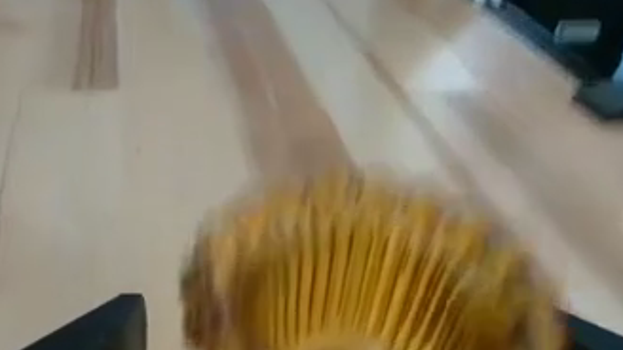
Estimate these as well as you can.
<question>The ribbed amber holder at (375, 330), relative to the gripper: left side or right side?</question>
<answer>Right</answer>
